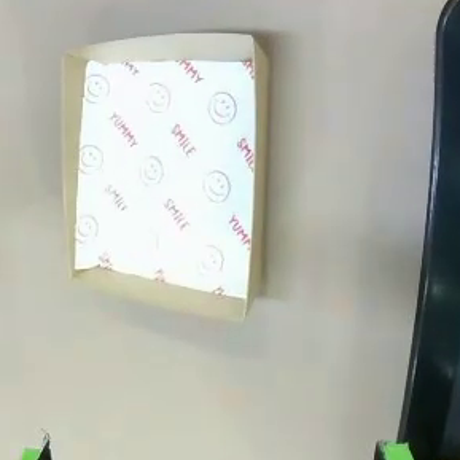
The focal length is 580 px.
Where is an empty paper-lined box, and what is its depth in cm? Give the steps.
Location: (171, 175)
Edges: (165, 35), (165, 306)
Size in pixels = 306 - 35 = 271 px
Physical size: about 15.6 cm
Depth = focal length * physical size / size in pixels = 580 * 15.6 / 271 = 33.4 cm
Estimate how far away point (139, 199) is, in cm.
34.4
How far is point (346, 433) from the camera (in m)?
0.31
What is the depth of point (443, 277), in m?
0.24
